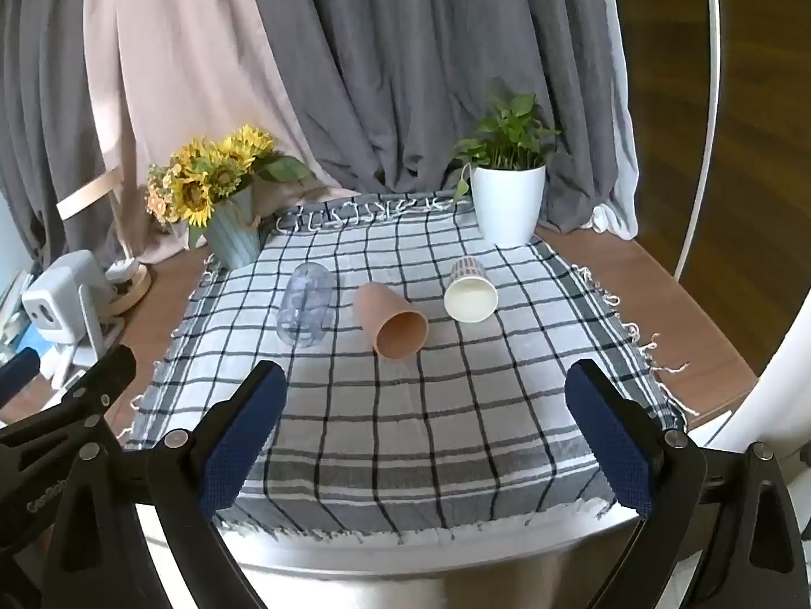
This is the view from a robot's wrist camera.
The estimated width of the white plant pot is twelve centimetres.
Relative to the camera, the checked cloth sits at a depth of thirty-five centimetres.
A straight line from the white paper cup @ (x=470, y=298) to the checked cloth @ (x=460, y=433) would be nineteen centimetres long.
